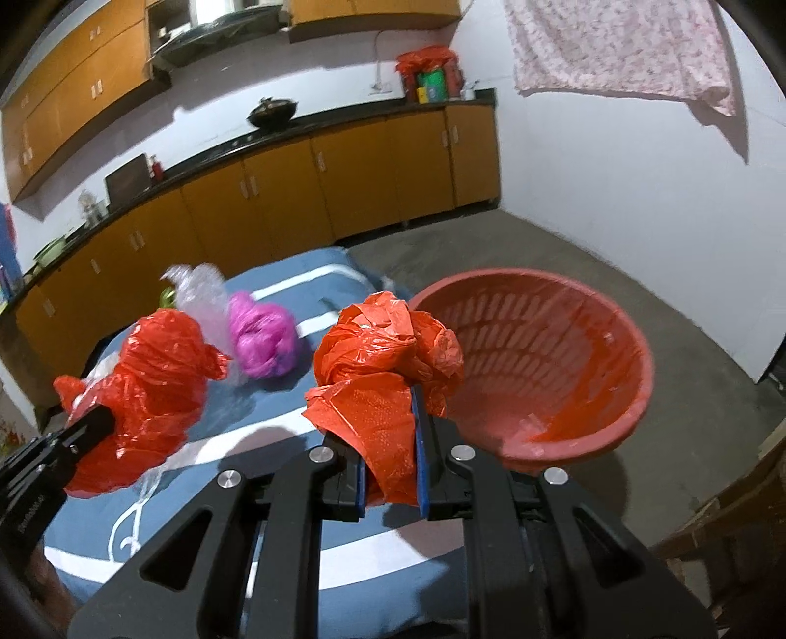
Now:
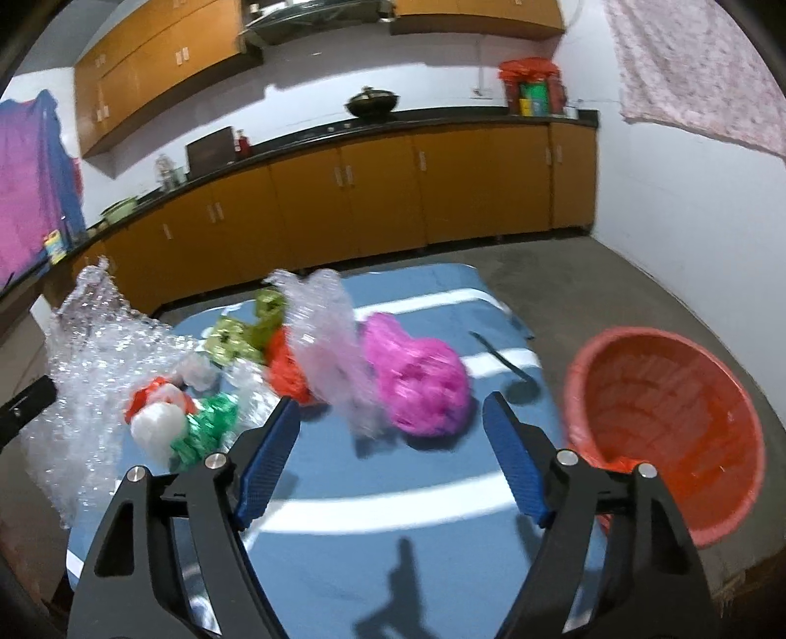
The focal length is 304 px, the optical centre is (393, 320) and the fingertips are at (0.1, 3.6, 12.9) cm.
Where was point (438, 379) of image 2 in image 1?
[269, 331]
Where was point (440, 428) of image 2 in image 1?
[271, 369]
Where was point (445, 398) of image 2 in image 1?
[275, 345]
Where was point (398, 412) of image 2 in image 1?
[242, 361]
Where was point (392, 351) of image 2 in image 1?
[240, 316]
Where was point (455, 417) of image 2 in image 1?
[284, 359]
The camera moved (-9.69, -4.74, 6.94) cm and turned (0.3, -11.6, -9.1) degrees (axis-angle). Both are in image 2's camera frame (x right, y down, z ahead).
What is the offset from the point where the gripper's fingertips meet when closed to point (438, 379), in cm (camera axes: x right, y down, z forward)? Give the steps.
In image 1: (269, 331)
Lens distortion: too large to triangulate
Estimated depth ≈ 22.1 cm
Right of the camera = (x - centre x) * depth / focal length = (438 - 393) * 22.1 / 304 = 3.3 cm
Down from the camera = (y - centre y) * depth / focal length = (379 - 320) * 22.1 / 304 = 4.3 cm
Offset = (right, down, depth) - fingertips = (3.3, 4.3, 22.1) - (0.1, 3.6, 12.9) = (3.2, 0.7, 9.2) cm
Between the fingers? no
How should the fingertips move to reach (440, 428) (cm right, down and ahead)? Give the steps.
In image 1: (271, 369)
Lens distortion: too large to triangulate
Estimated depth ≈ 21.1 cm
Right of the camera ≈ 3.5 cm
Down from the camera ≈ 7.9 cm
Offset = (right, down, depth) - fingertips = (3.5, 7.9, 21.1) - (0.1, 3.6, 12.9) = (3.4, 4.3, 8.2) cm
Between the fingers? no
